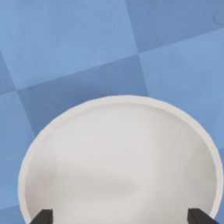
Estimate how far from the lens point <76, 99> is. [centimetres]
13.3 cm
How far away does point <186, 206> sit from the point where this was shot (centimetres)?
14.3 cm
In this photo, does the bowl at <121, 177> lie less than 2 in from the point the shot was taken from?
no
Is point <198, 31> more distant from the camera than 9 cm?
yes
